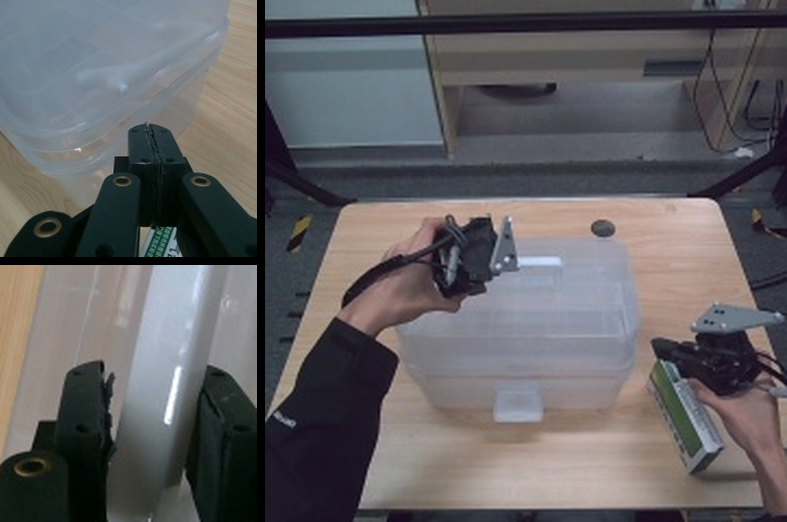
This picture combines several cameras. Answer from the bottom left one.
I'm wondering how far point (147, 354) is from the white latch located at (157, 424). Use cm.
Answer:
Approximately 1.6cm.
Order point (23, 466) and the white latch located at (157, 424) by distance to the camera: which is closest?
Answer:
Point (23, 466).
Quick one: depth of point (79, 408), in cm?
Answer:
Approximately 9.3cm.
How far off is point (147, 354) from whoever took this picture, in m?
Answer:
Approximately 0.098m.
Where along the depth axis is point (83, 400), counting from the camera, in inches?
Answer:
Approximately 3.8in.
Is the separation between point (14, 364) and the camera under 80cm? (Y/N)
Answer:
Y.
